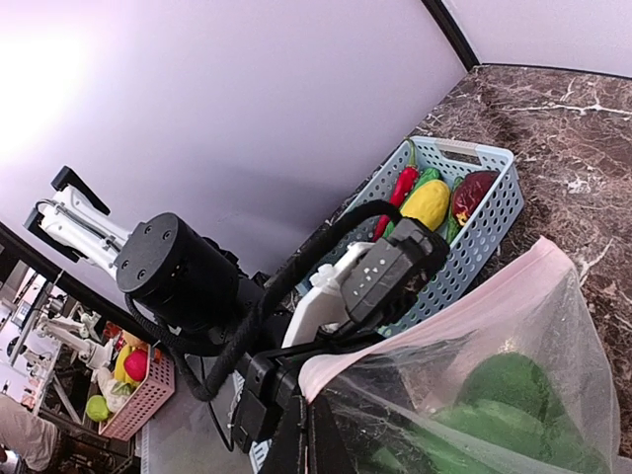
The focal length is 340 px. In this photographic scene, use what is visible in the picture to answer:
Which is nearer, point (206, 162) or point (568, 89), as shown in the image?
point (568, 89)

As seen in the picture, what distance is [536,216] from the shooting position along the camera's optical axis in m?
0.35

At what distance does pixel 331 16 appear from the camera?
1.902 feet

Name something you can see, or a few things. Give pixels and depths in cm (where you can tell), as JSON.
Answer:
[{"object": "dark red fruit", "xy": [476, 189], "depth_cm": 35.9}, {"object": "chilli", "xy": [404, 184], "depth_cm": 49.6}, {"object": "zipper", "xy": [434, 331]}]

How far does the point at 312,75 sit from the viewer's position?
2.039 ft

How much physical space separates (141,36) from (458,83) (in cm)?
66.4

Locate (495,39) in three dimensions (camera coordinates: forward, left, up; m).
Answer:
(0.568, -0.407, 0.427)

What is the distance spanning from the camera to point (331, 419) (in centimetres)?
7.7

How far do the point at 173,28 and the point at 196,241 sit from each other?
1.760 ft

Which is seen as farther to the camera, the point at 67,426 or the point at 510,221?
the point at 67,426

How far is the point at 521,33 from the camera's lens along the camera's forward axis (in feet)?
1.60

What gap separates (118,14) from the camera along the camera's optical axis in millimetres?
462

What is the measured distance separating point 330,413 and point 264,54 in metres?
0.64

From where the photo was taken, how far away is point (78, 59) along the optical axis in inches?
18.52

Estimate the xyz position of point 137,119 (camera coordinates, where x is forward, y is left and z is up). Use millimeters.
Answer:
(557, 318, 221)

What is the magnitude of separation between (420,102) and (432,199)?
1.275 feet

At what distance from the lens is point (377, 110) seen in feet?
2.26

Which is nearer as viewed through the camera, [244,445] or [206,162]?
[244,445]
